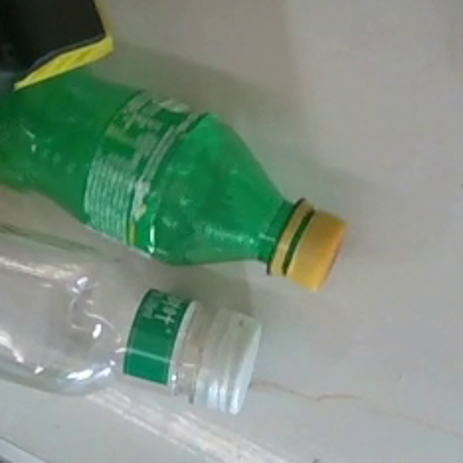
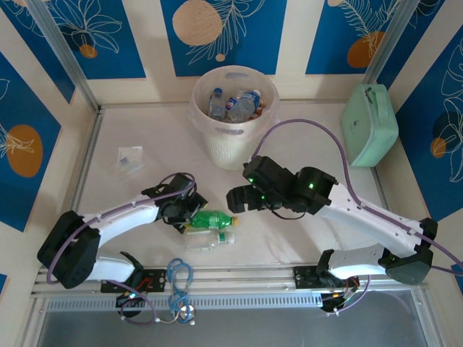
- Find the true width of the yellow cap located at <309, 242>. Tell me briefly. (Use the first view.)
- 2.2 centimetres, roughly.
